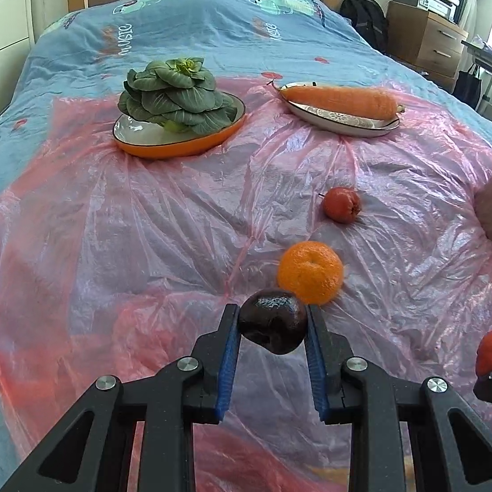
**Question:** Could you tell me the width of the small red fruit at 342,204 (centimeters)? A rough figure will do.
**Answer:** ~3 cm

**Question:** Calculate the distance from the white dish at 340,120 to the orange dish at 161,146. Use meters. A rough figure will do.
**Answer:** ~0.23 m

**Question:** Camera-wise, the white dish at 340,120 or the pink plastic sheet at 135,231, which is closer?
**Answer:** The pink plastic sheet

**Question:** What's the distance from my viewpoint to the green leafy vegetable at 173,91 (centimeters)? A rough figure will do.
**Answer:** ~25 cm

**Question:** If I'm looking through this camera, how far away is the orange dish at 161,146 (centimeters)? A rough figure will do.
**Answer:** ~25 cm

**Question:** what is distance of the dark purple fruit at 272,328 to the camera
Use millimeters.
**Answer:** ~104 mm

